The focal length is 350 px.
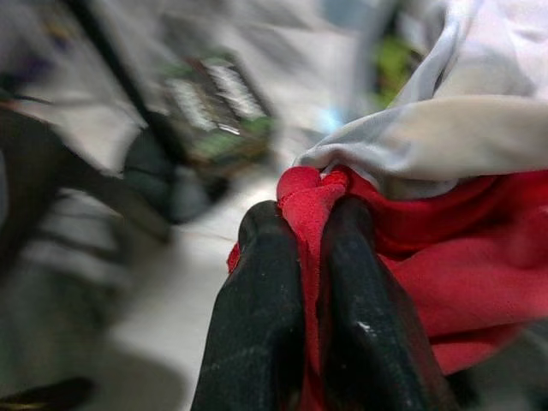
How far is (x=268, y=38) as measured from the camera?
0.981 metres

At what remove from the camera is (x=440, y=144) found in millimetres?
84

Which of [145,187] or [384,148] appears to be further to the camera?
[145,187]

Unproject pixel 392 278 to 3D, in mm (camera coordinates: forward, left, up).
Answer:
(64, -22, -13)

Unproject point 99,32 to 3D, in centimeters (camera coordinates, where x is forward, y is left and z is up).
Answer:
(44.8, 23.0, 22.9)

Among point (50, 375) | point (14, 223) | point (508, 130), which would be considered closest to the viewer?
point (508, 130)

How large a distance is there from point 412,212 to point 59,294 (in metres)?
0.954

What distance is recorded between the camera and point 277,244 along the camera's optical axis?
2.57 inches

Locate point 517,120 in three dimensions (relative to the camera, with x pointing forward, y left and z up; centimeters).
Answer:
(7.5, -5.3, 1.9)

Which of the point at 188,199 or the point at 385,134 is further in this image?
the point at 188,199

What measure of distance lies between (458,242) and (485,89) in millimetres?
43

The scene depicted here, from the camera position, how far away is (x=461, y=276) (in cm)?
8.5

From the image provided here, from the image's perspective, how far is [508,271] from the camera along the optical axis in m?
0.083

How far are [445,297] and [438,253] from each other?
0.043 feet

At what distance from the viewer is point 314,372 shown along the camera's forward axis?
2.64 inches

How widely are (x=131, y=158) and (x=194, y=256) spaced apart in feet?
0.932

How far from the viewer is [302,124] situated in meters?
0.900

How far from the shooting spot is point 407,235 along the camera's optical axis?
0.317 ft

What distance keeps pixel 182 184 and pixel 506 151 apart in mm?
829

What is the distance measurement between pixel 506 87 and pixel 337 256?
0.243ft

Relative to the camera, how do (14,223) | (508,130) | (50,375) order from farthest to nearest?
(50,375), (14,223), (508,130)

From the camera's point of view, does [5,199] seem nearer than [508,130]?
No

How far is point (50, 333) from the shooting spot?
0.819 m
